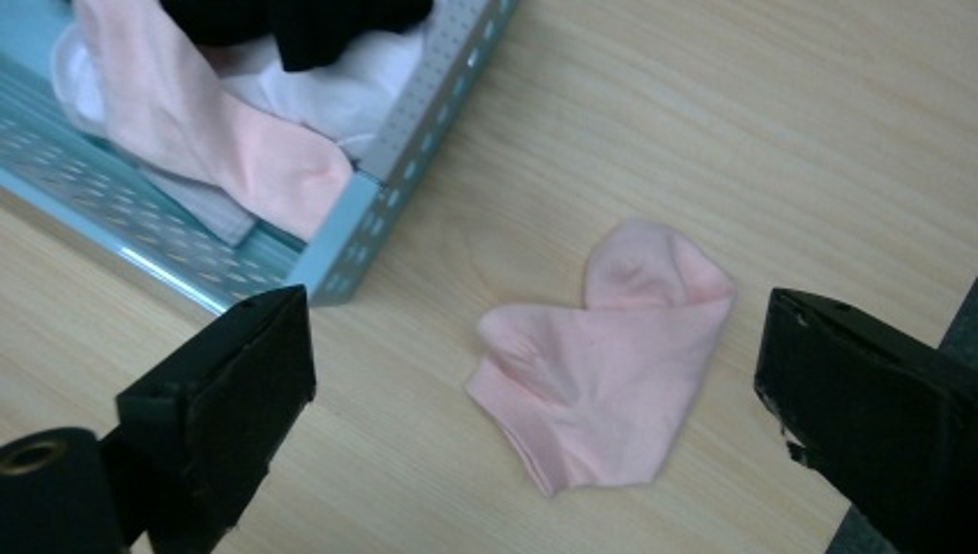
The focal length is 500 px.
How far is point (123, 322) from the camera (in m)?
0.258
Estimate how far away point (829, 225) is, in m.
0.233
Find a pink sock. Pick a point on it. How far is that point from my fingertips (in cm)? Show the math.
Where the fingertips would meet: at (527, 315), depth: about 11.2 cm
Pink sock: at (589, 375), depth: about 22.9 cm
Ahead = object depth - fingertip depth = 22.9 - 11.2 = 11.7 cm
Right of the fingertips: about 3.8 cm
Down from the fingertips: about 3.6 cm
Straight-line distance = sqrt(ahead^2 + right^2 + down^2) = sqrt(11.7^2 + 3.8^2 + 3.6^2) = 12.8 cm
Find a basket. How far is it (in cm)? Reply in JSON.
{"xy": [65, 176], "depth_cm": 20.9}
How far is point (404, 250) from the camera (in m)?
0.248
